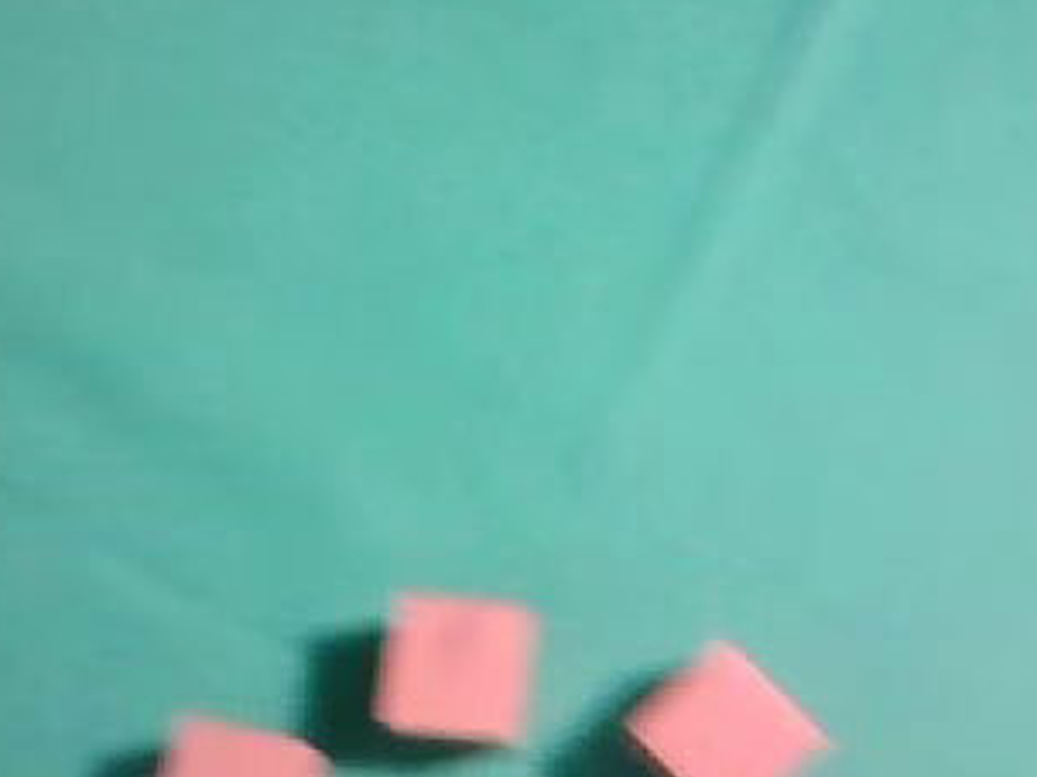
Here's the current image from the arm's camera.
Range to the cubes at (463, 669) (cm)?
The cubes at (463, 669) sits about 37.1 cm away.
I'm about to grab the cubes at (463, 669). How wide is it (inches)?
1.3 in wide.
